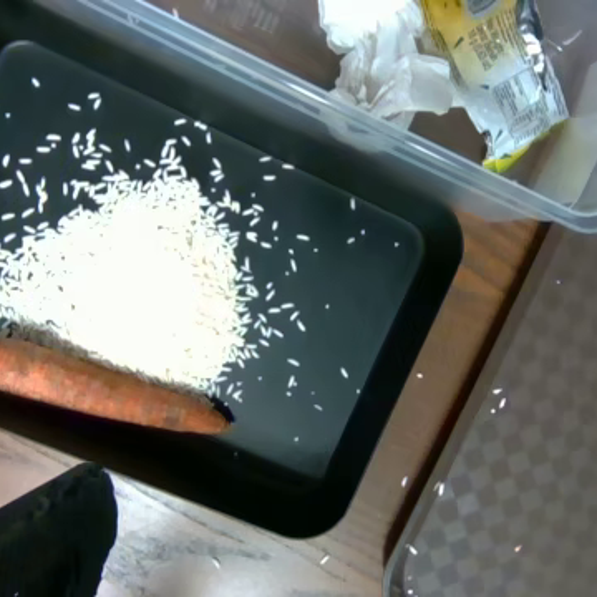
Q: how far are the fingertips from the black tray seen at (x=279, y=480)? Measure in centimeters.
Roughly 22.4 centimeters.
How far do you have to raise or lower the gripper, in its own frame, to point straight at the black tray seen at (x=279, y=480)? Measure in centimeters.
Down by 15.3 centimeters.
